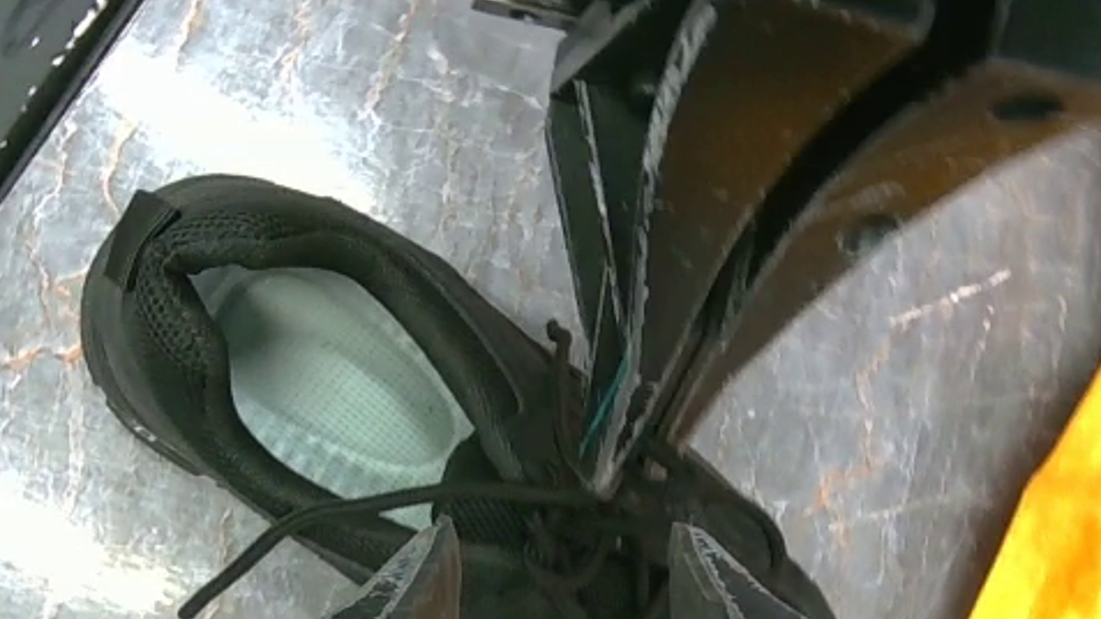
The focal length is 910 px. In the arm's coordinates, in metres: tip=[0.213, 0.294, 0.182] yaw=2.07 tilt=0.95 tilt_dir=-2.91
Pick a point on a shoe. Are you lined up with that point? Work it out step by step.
Shoe: pixel (305, 359)
Where the gripper would land, going straight down: (474, 539)
Offset right in the picture ≈ -0.033 m
Offset up in the picture ≈ 0.046 m
Picture right, in the arm's axes = (cos(yaw), sin(yaw)) = (cos(2.07), sin(2.07)) = (-0.479, 0.878)
Picture up, in the arm's axes = (-sin(yaw), cos(yaw)) = (-0.878, -0.479)
Move = offset right · picture right + offset up · picture up = -0.033 · (-0.479, 0.878) + 0.046 · (-0.878, -0.479) = (-0.025, -0.051) m
Goal = tip + move = (0.213, 0.294) + (-0.025, -0.051) = (0.188, 0.243) m
Length of the move = √((-0.025)² + (-0.051)²) = 0.057 m
Lined up (within 0.02 m)? 0.057 ≥ 0.02, so no
